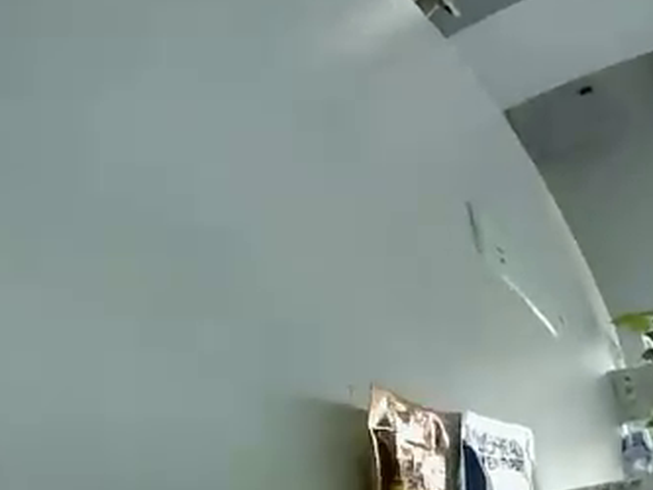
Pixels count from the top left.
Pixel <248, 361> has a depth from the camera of 4 in.
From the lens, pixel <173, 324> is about 4 in away.
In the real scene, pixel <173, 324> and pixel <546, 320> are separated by 16 in, point to point.
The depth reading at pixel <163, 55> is 6 in.
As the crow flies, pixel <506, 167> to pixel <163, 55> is 21 in.
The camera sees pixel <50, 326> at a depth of 3 in.
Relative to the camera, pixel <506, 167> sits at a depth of 22 in.
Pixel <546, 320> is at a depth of 16 in.
